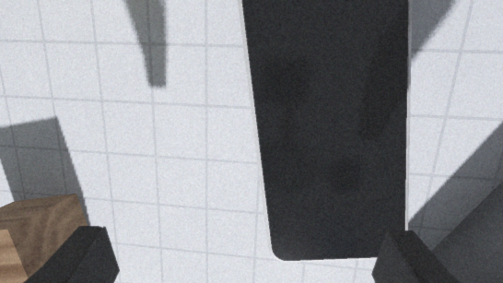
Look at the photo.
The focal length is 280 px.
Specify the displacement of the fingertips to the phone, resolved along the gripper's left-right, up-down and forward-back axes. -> 0.038 m right, 0.025 m up, 0.053 m forward
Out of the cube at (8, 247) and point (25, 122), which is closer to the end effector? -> the cube at (8, 247)
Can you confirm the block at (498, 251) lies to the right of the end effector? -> yep
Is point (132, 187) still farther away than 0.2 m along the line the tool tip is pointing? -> nope
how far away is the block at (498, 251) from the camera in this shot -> 0.116 m
